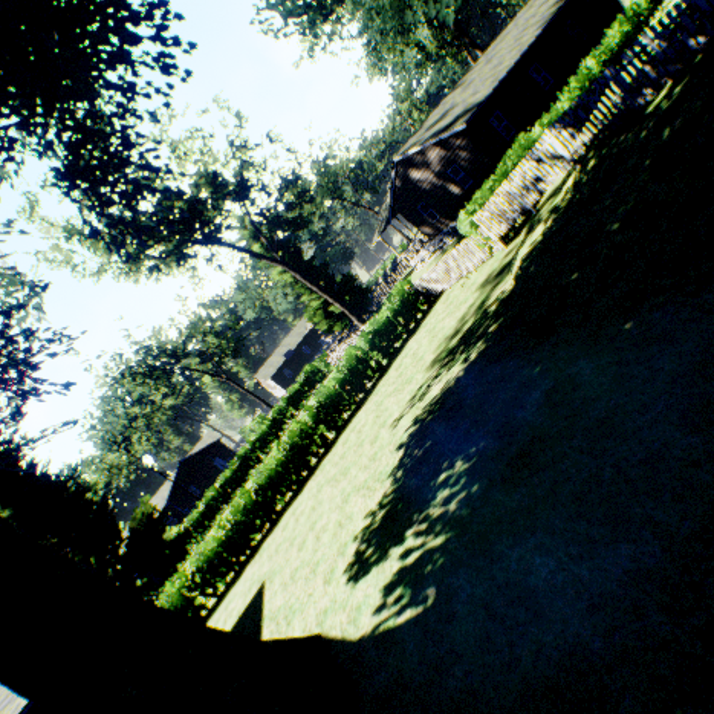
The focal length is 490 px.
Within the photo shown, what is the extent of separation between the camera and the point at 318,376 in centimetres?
4913

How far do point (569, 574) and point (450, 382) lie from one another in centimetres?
860

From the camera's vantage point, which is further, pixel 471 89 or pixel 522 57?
pixel 471 89

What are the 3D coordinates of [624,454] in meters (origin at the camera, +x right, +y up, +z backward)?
(3.26, -1.20, -5.58)

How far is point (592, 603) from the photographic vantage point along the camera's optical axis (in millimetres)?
4544

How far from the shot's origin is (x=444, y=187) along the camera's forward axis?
3248cm

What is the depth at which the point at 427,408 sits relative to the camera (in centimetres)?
1366

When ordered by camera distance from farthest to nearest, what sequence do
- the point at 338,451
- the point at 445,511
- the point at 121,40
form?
the point at 338,451, the point at 121,40, the point at 445,511

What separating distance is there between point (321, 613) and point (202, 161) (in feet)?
97.2

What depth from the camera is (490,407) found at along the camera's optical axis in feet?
32.8

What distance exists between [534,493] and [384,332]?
17973mm

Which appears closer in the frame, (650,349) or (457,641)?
(457,641)

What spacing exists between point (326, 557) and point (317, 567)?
38 centimetres

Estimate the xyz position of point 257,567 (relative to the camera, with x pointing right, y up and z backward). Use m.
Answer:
(-3.62, -7.88, -18.17)

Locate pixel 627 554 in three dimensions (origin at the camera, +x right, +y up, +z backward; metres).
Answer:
(2.74, -2.00, -4.58)

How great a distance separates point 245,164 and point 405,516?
36078 millimetres

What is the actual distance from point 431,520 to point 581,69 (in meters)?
21.1

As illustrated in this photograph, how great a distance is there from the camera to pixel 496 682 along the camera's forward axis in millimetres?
4918

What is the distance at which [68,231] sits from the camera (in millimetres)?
32755

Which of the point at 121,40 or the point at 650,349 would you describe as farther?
the point at 121,40

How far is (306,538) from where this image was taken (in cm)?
1518

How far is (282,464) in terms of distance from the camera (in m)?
21.9

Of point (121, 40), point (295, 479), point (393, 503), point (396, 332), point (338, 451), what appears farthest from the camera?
point (396, 332)
